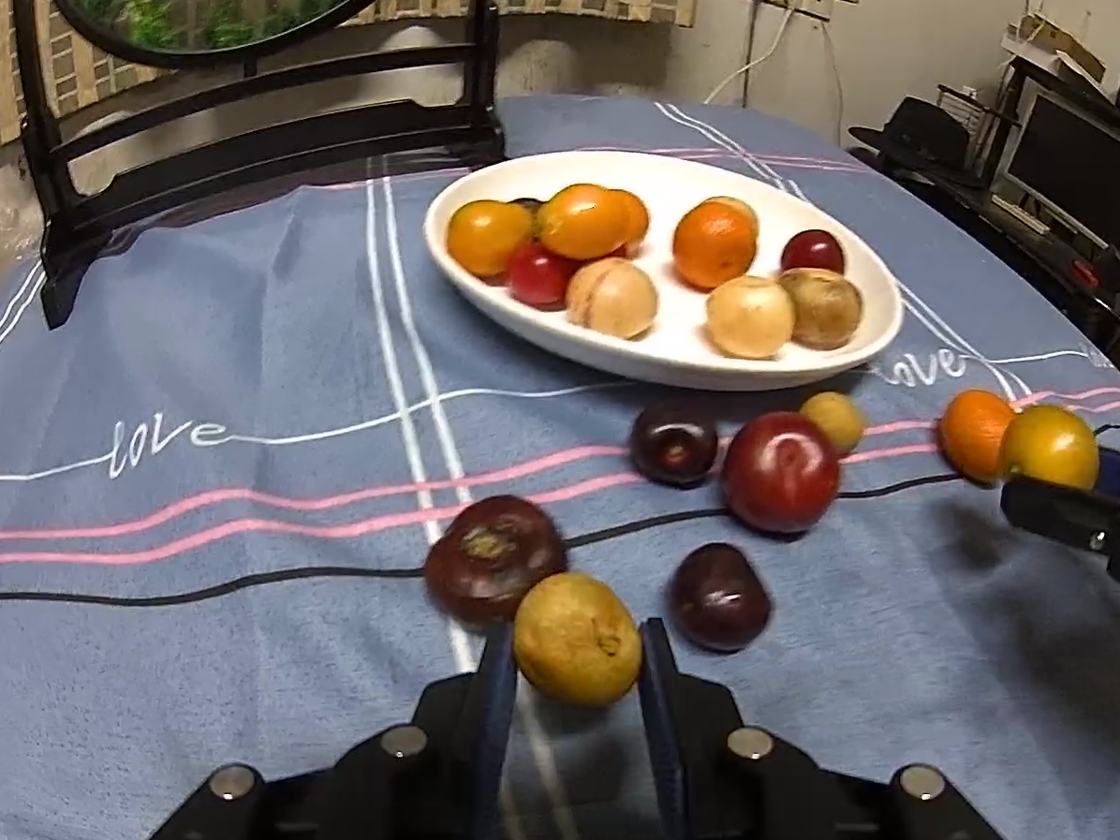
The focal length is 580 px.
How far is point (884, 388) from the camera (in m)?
0.254
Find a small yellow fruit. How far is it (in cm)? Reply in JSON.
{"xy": [576, 652], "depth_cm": 10.6}
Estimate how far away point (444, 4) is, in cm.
66.1
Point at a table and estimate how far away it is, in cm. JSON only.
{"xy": [199, 642], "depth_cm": 14.7}
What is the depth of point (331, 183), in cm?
37.2
